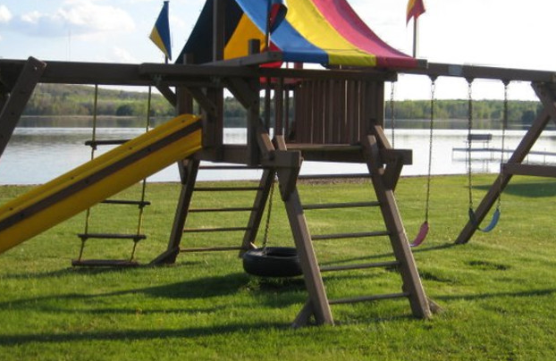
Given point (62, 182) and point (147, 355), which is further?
point (62, 182)

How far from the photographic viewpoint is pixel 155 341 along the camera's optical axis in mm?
6566

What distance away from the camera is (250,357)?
6.13 meters

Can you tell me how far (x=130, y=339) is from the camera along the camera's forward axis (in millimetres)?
6655

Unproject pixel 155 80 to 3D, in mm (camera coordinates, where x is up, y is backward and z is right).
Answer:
(969, -7837, -1195)

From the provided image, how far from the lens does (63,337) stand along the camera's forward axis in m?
6.68

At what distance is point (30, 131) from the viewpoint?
70710mm

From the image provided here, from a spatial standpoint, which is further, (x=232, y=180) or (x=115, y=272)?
(x=232, y=180)

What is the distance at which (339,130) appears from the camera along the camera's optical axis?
8512 millimetres

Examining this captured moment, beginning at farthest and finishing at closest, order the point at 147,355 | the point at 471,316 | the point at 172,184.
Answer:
the point at 172,184 > the point at 471,316 > the point at 147,355

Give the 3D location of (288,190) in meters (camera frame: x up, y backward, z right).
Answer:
(-0.09, -7.41, 0.09)

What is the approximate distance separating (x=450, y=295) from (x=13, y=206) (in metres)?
4.44

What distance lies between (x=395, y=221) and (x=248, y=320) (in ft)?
5.59

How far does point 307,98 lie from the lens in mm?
9091

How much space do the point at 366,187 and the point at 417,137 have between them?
47.1m

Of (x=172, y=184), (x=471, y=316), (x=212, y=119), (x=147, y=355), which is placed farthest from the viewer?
(x=172, y=184)

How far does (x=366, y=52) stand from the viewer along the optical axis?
794 centimetres

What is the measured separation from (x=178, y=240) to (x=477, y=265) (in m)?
3.78

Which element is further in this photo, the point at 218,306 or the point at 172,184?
the point at 172,184

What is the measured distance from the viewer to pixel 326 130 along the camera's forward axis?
28.7ft

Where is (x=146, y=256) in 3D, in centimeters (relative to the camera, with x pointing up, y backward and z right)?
(-102, -1075, -175)

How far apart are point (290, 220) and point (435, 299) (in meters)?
1.86

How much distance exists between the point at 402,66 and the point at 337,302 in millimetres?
2382
